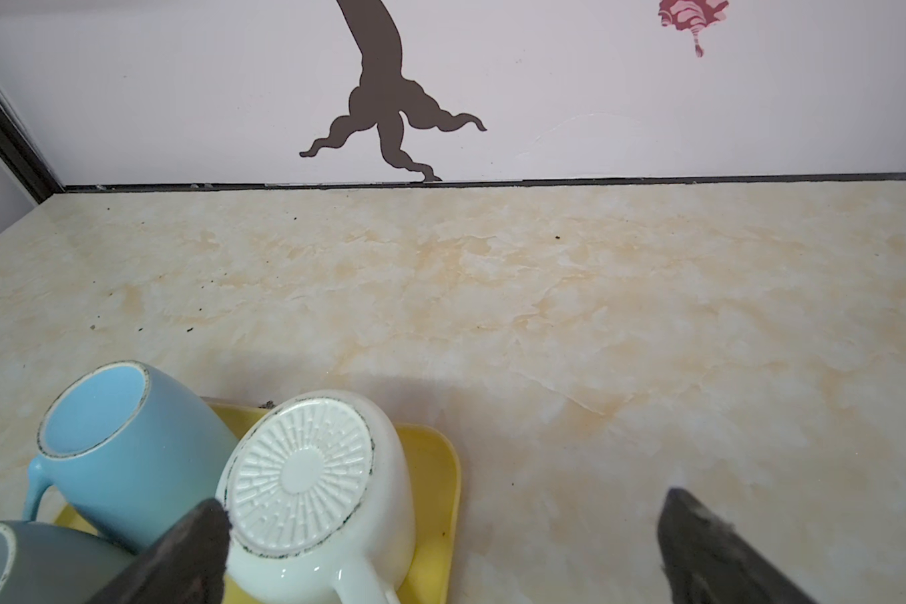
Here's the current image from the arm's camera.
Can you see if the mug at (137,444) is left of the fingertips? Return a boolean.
true
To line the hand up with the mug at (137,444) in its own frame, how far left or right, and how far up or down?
left: 6.2 in; down: 3.9 in
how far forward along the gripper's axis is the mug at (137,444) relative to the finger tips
4.4 in
